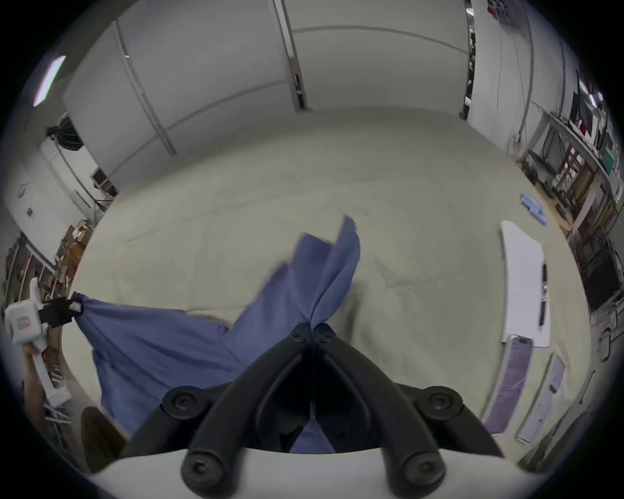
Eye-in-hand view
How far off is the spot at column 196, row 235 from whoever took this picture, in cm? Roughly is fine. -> Around 33 cm.
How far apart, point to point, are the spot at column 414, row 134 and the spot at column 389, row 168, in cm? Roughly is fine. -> Just about 24 cm.
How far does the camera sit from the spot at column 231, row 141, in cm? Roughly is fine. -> That's 60 cm.
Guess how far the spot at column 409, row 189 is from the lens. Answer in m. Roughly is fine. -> It's 0.30 m away.
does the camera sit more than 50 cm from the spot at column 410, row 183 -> No.
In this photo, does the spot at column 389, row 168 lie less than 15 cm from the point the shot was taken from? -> No.
